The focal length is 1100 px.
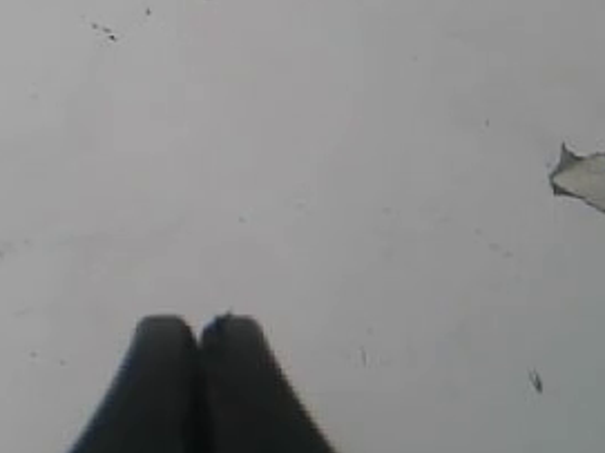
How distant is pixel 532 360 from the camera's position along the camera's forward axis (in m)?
0.268

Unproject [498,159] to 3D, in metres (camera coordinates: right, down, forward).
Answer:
(0.053, -0.019, 0.305)

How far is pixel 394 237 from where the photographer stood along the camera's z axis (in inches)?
11.06

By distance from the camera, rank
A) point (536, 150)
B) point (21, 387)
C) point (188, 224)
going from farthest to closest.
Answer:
1. point (536, 150)
2. point (188, 224)
3. point (21, 387)

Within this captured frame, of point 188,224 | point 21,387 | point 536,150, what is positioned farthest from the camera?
point 536,150

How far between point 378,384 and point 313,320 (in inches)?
0.80

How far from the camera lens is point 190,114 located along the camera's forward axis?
290 mm

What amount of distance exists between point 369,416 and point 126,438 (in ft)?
0.535

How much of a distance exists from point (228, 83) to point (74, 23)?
47mm

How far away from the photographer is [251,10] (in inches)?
12.58

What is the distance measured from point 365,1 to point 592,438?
14.2 centimetres

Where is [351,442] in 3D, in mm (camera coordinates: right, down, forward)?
(10, 46, 244)

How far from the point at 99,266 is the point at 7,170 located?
0.116 ft

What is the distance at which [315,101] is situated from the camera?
11.94 inches

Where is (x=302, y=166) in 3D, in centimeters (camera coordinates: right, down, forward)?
(0.0, -1.6, 28.8)

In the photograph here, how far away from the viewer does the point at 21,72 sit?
28.5 cm

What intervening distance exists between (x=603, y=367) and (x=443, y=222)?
50 millimetres

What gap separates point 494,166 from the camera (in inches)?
11.95

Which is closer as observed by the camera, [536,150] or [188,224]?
[188,224]

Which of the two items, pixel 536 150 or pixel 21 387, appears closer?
pixel 21 387

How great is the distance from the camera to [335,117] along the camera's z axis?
301mm

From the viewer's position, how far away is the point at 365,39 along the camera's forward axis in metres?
0.322

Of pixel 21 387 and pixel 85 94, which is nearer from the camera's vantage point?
pixel 21 387
